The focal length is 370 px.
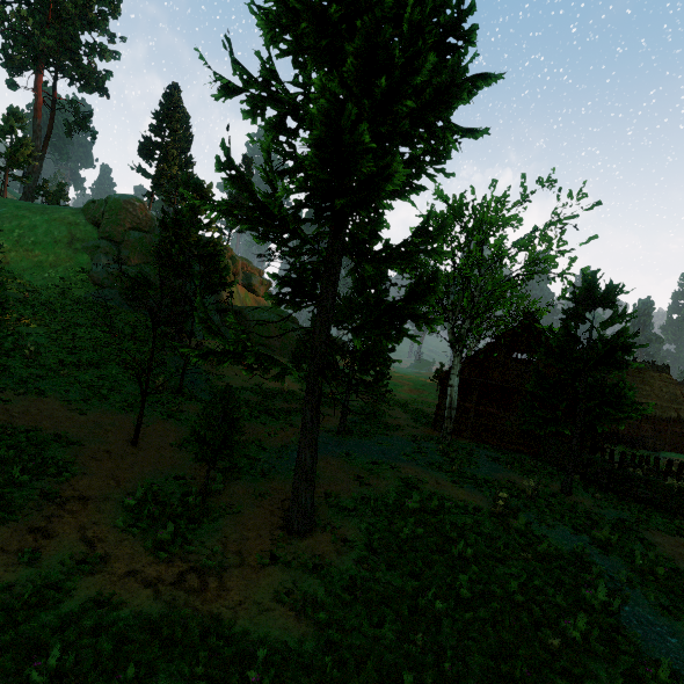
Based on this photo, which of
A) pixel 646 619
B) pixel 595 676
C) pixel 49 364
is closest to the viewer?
pixel 595 676

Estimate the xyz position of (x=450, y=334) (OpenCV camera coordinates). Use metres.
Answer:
(5.96, -0.38, 20.48)

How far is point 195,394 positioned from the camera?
2072cm

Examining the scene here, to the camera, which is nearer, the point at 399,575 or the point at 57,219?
the point at 399,575

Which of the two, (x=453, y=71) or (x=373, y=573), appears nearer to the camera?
(x=453, y=71)

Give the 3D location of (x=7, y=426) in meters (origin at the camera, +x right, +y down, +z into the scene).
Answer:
(-11.56, 2.92, 12.63)

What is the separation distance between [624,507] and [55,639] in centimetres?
1794

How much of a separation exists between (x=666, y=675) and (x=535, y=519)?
5641 mm

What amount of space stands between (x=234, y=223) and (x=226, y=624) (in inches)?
353

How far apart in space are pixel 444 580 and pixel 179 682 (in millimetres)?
6028

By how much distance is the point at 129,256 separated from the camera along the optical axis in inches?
1339

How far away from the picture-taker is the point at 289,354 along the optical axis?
40.9m

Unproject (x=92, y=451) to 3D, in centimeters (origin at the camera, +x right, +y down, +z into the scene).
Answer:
(-862, 380, 1262)

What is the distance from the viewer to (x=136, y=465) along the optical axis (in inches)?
493

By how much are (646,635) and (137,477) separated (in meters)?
13.8

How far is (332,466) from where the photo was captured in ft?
48.3

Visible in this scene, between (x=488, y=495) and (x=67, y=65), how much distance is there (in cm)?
6266

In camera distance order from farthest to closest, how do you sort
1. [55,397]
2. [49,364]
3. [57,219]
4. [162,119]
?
[162,119] → [57,219] → [49,364] → [55,397]

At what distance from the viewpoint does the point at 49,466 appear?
1093cm

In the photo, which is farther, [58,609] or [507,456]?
[507,456]

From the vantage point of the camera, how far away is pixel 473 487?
14092 millimetres

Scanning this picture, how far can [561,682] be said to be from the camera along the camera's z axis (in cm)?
639

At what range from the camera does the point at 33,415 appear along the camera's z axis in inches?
548
